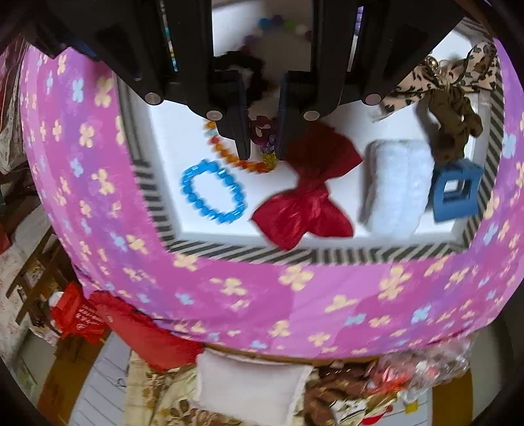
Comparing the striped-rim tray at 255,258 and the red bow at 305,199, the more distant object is the striped-rim tray.
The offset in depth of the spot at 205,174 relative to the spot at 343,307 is -0.049 m.
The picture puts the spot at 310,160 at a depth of 0.139 m.
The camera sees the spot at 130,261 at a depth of 0.296 m.
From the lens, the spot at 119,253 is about 0.295 m away.
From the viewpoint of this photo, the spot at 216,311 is 0.306 m away.
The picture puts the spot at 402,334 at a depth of 0.285 m.
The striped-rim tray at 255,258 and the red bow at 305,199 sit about 0.070 m from each other.
